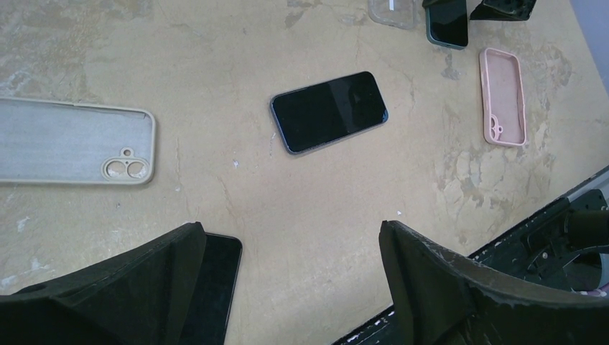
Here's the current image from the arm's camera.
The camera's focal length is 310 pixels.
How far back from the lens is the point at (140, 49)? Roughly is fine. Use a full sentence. The point at (140, 49) is at a depth of 0.32 m.
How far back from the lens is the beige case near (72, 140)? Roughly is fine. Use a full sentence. The beige case near (72, 140) is at a depth of 0.29 m.
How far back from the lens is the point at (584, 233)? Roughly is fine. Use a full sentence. The point at (584, 233) is at a depth of 0.44 m.
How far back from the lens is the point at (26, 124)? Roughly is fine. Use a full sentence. The point at (26, 124) is at a depth of 0.28 m.
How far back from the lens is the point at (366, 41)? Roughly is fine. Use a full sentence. The point at (366, 41) is at a depth of 0.41 m.
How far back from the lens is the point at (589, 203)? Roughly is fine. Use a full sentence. The point at (589, 203) is at a depth of 0.50 m.
